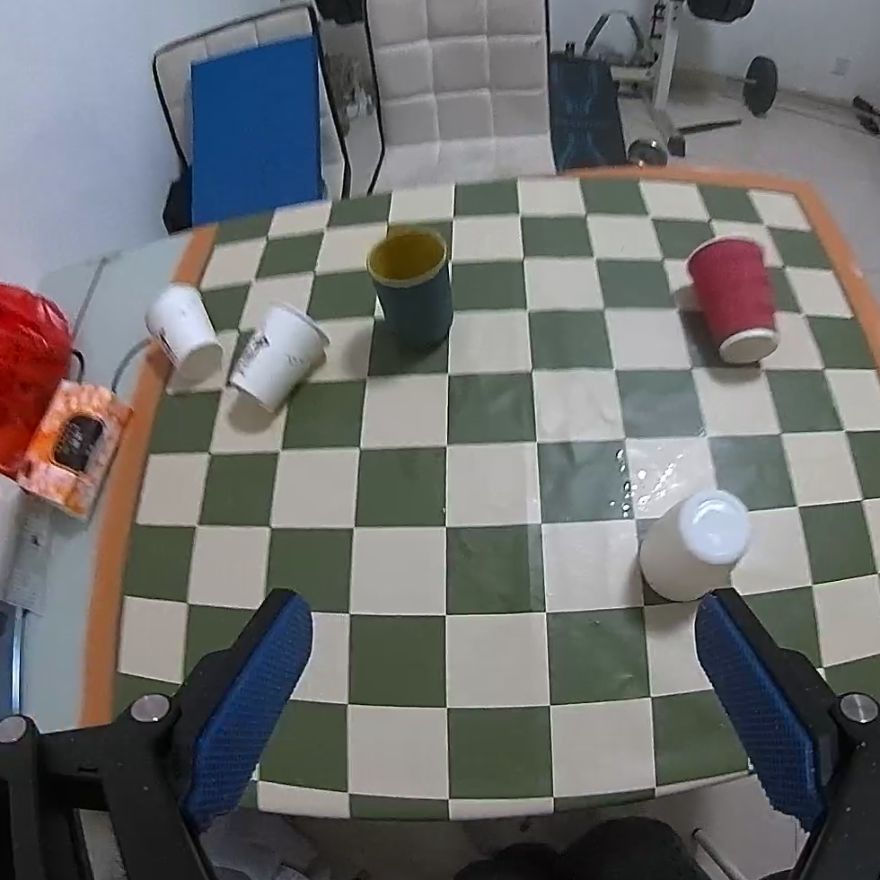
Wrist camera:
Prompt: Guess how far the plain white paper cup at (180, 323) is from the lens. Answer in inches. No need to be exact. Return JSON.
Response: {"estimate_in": 19}

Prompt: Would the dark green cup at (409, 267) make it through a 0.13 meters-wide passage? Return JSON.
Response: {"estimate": true}

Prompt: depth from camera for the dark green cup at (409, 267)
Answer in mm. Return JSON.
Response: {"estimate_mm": 482}

